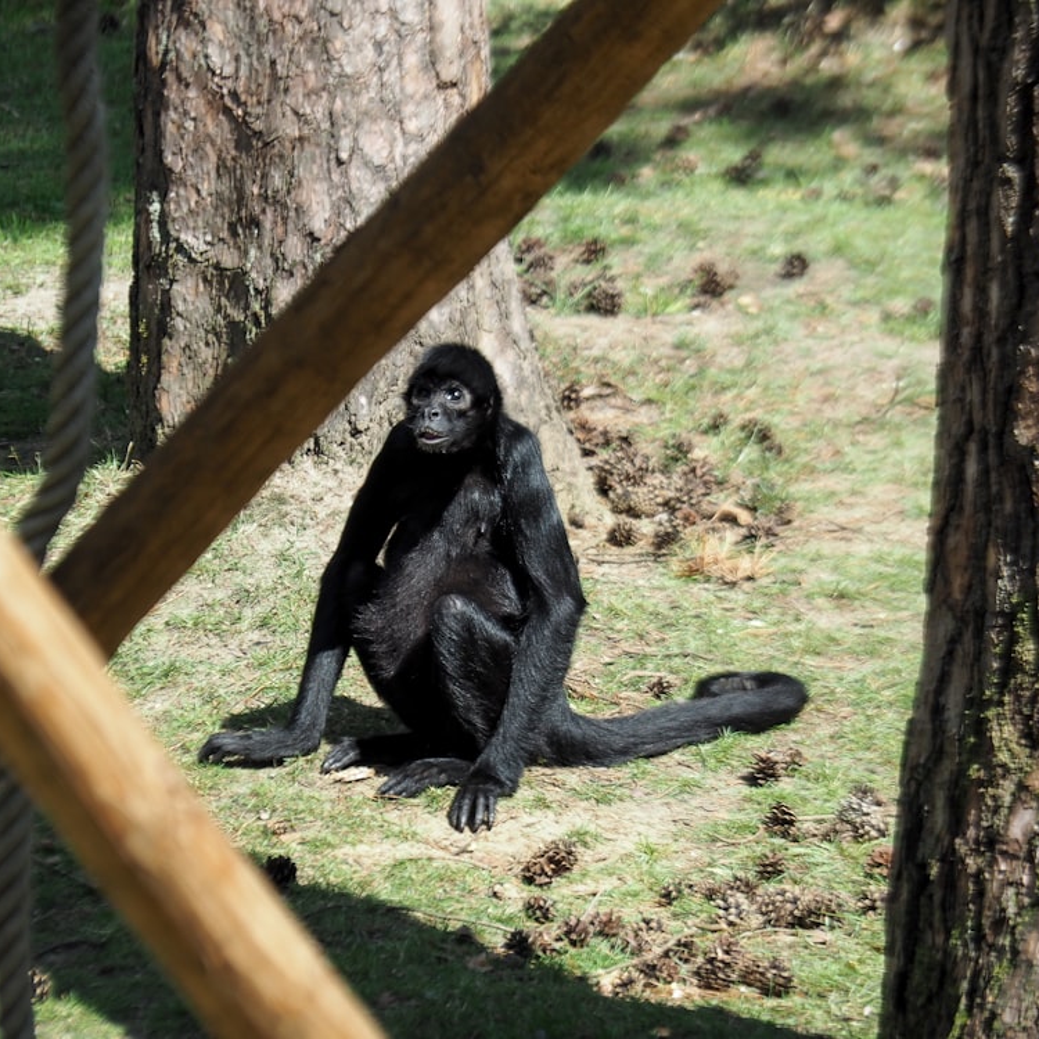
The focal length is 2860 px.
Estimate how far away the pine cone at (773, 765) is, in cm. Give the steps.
Endpoints: (740, 777), (804, 756)
Physical size ≈ 25.2 cm
Apparent size = √((804 − 740)² + (777 − 756)²) = 67 px
Distance = focal length × physical size / apparent size = 2860 × 25.2 / 67 = 1075.7 cm
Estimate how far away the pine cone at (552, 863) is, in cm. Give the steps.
Endpoints: (521, 880), (577, 846)
Physical size ≈ 21.6 cm
Apparent size = √((577 − 521)² + (880 − 846)²) = 66 px
Distance = focal length × physical size / apparent size = 2860 × 21.6 / 66 = 936.0 cm
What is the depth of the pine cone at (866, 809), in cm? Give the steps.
Endpoints: (834, 814), (891, 814)
Physical size ≈ 19.7 cm
Apparent size = 891 − 834 = 57 px
Distance = focal length × physical size / apparent size = 2860 × 19.7 / 57 = 988.5 cm
